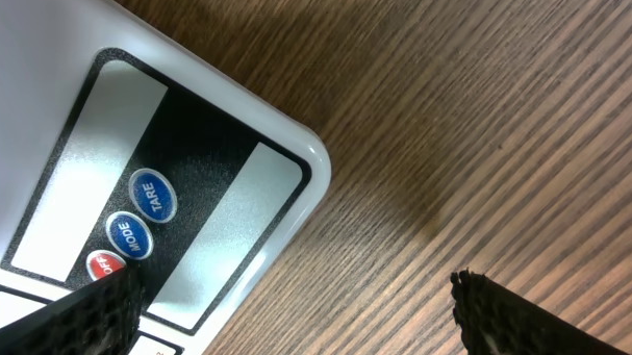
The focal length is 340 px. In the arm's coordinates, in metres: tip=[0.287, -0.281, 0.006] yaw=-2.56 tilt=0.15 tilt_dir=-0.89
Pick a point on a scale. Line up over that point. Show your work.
Scale: at (144, 168)
Where the gripper would land: (303, 253)
Gap right in the image ~ -0.039 m
Gap up in the image ~ 0.036 m
Image right, in the arm's axes = (cos(yaw), sin(yaw)) = (cos(-2.56), sin(-2.56)) = (-0.836, -0.549)
Image up, in the arm's axes = (-sin(yaw), cos(yaw)) = (0.549, -0.836)
Move = gap right * image right + gap up * image up = -0.039 * (-0.836, -0.549) + 0.036 * (0.549, -0.836) = (0.052, -0.009) m
Target = tip + move = (0.287, -0.281) + (0.052, -0.009) = (0.339, -0.290) m
Distance to move = sqrt(0.052**2 + (-0.009)**2) = 0.053 m
Lined up before the move (within 0.02 m)? 0.053 >= 0.02, so no
